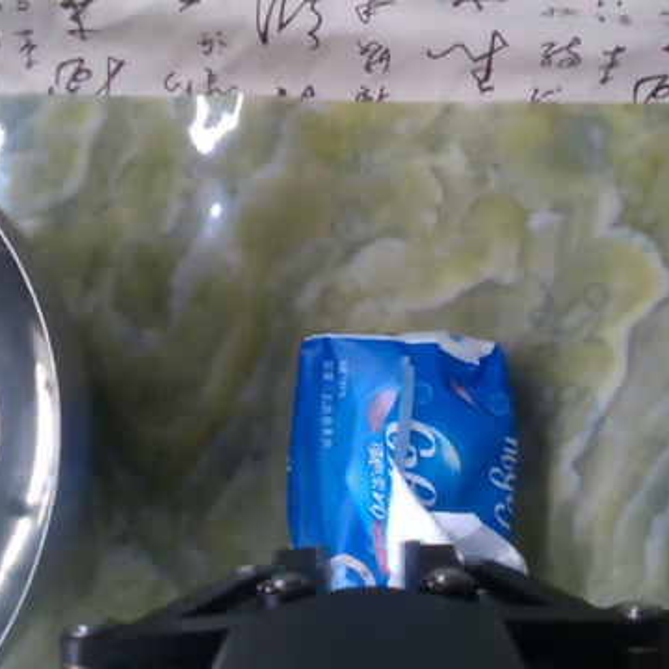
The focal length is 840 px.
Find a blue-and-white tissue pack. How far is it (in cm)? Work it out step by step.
Pixel: (394, 484)
Edge pixels: (289, 463), (519, 455)
Apparent size = √((519 - 289)² + (463 - 455)²) = 230 px
Real size ≈ 11.0 cm
Distance from the camera = focal length × real size / apparent size = 840 × 11.0 / 230 = 40.2 cm
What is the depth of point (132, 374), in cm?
44.0
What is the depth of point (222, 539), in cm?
42.9
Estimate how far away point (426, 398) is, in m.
0.378
